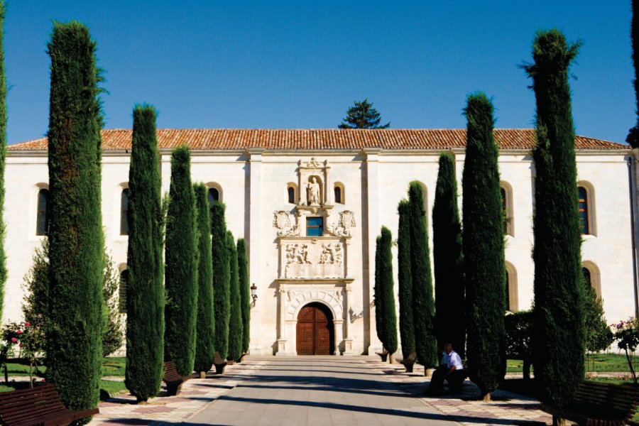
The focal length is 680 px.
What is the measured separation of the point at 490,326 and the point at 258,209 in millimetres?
21807

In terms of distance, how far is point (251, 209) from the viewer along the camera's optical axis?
115 feet

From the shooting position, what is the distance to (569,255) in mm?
11945

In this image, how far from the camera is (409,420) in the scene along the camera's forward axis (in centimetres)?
1158

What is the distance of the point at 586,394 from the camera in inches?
406

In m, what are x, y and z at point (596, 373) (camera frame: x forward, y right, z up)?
(20.78, 8.49, -4.93)

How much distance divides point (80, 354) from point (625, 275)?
100 feet

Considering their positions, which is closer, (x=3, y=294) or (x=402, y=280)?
(x=3, y=294)

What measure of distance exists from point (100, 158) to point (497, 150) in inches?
350

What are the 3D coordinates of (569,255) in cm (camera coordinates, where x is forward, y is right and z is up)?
(1195, 441, -74)

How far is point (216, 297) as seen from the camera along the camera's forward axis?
2286cm

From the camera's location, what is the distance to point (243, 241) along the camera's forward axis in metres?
31.5

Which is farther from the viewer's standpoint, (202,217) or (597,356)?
(597,356)

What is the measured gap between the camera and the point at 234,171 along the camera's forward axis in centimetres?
3566

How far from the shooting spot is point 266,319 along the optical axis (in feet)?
113

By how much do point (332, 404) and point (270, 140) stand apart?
81.0ft

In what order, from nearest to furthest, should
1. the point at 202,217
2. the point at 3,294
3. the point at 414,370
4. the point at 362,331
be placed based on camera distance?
1. the point at 3,294
2. the point at 202,217
3. the point at 414,370
4. the point at 362,331

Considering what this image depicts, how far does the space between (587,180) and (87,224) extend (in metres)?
30.2

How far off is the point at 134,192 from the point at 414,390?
27.7ft

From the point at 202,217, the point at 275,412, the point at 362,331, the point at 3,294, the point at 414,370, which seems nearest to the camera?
the point at 3,294

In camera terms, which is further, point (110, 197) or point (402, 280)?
point (110, 197)

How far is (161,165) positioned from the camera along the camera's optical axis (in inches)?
1377

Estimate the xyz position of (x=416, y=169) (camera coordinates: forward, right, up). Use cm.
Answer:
(3569, 510, 230)
